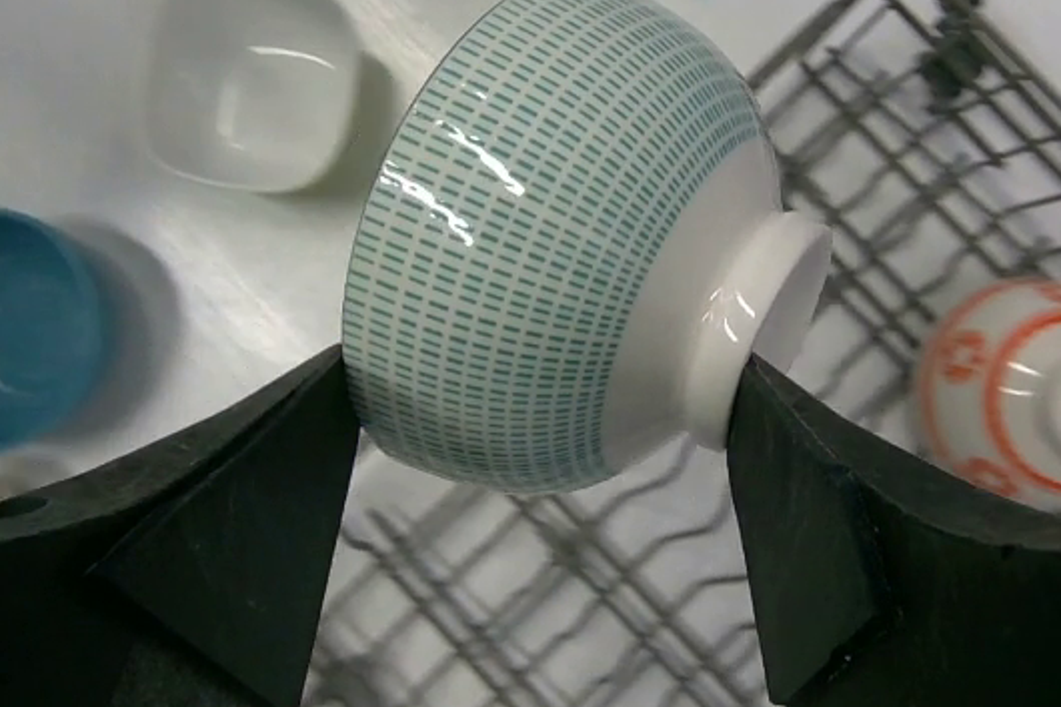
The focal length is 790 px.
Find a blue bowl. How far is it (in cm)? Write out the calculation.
Position in the image: (13, 337)
Endpoints: (11, 213), (11, 447)
Size in pixels = 447 − 213 = 234 px
Actual size ≈ 11.2 cm
Depth = focal length × actual size / size in pixels = 790 × 11.2 / 234 = 37.8 cm
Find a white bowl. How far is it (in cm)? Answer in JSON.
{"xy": [1043, 407], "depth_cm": 33.1}
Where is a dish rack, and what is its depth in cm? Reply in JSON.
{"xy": [581, 621], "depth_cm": 38.7}
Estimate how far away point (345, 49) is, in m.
0.41
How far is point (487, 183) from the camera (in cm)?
12.1
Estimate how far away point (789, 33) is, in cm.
40.8
